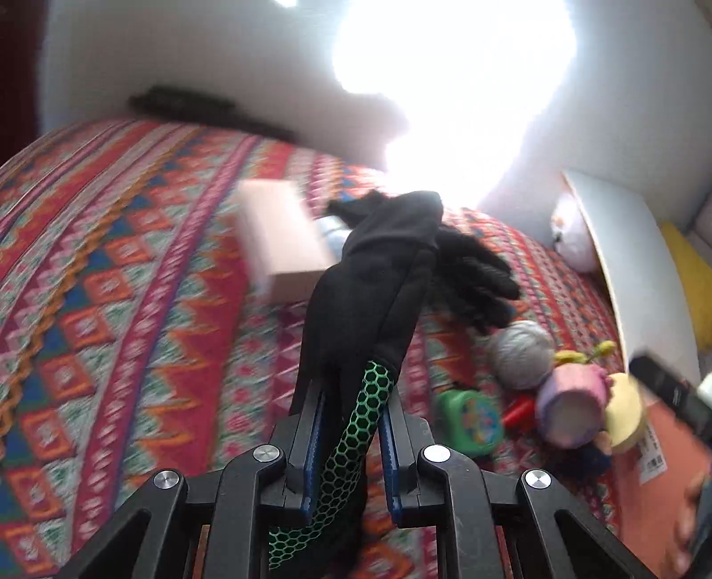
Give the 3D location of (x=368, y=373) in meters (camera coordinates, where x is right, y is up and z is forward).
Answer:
(0.005, -0.029, 0.105)

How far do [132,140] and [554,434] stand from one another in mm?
639

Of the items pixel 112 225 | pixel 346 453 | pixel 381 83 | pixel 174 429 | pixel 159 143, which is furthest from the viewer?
pixel 381 83

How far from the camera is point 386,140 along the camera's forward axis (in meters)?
0.525

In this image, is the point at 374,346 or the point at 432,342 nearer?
the point at 374,346

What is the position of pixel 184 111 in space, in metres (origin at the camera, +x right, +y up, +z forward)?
(-0.314, 0.337, 0.393)

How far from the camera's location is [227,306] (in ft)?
0.701

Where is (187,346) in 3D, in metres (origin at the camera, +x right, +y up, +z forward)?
(-0.119, -0.037, 0.181)

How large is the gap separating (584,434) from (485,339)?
0.144m

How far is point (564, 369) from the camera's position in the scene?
7.97 inches

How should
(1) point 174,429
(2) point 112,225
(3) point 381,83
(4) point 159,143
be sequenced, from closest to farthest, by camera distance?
1. (1) point 174,429
2. (2) point 112,225
3. (4) point 159,143
4. (3) point 381,83

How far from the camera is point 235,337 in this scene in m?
0.201

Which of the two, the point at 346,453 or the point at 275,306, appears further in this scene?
the point at 275,306

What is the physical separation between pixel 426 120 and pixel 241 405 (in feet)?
1.859

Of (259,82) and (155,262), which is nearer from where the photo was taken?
(155,262)

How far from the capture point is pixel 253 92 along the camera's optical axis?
1.415ft

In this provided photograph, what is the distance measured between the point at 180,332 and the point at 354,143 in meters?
0.492

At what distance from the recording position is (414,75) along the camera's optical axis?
423mm

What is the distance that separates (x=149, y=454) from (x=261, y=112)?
0.564 meters

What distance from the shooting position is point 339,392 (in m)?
0.106

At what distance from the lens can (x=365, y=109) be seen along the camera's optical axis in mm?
476

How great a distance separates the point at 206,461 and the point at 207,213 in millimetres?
234

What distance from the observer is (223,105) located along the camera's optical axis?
1.427 feet
